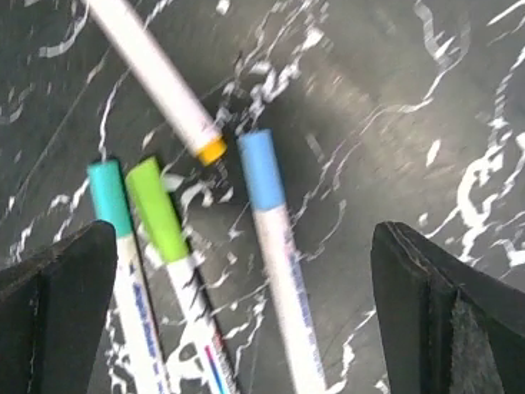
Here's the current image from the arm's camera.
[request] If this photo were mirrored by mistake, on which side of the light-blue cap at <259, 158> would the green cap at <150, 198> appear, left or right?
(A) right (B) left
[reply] (A)
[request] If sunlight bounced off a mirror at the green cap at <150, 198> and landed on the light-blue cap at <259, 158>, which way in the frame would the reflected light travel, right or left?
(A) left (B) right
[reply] (B)
